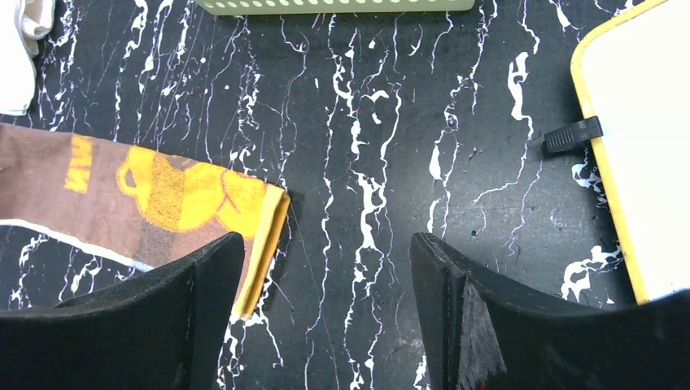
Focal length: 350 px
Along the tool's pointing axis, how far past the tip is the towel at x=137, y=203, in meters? 0.158 meters.
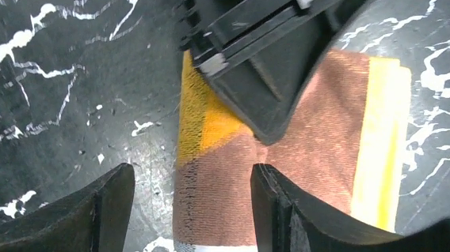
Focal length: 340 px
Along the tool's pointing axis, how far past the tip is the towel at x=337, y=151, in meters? 0.041 meters.
